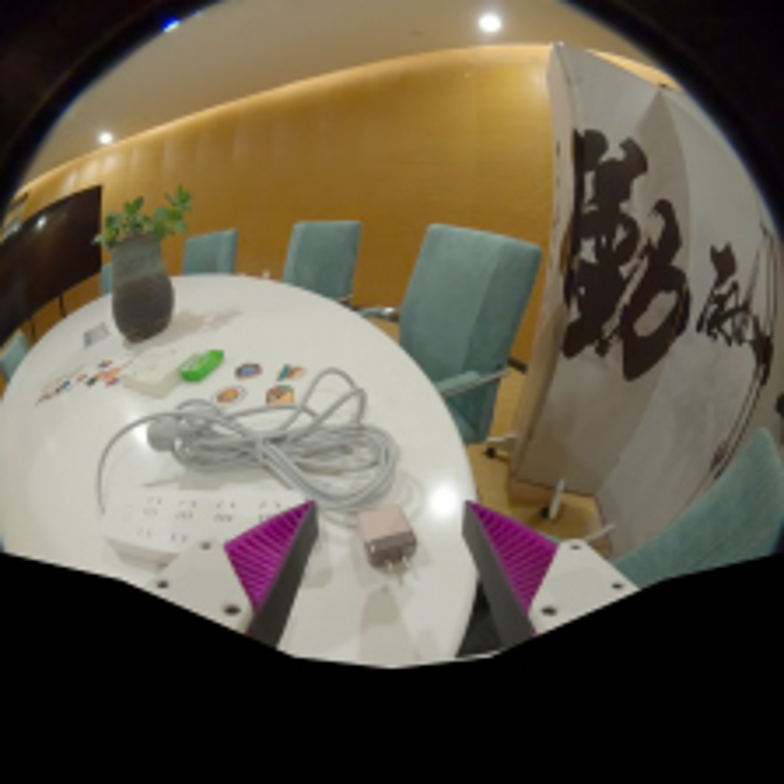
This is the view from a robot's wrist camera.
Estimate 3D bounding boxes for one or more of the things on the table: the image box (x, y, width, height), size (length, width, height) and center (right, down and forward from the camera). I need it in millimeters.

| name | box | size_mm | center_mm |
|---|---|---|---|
| beige power adapter | [357, 508, 59, 59] | [40, 39, 32] | [-5, 120, 232] |
| gray coiled cable | [98, 368, 301, 143] | [396, 186, 67] | [-202, 79, 245] |

